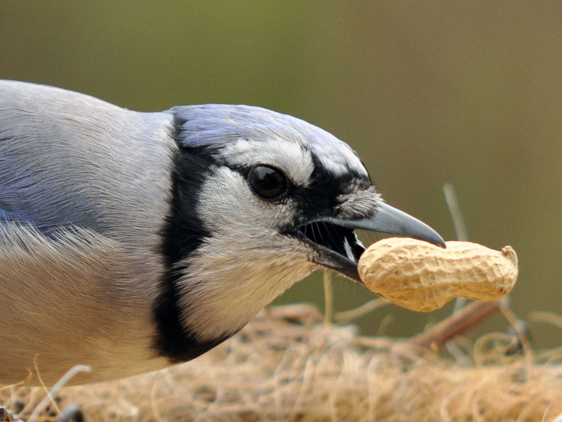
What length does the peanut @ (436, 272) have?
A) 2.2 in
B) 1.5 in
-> B) 1.5 in
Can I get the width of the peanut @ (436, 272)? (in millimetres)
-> 15 mm.
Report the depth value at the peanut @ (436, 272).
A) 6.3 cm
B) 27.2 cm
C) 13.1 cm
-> B) 27.2 cm
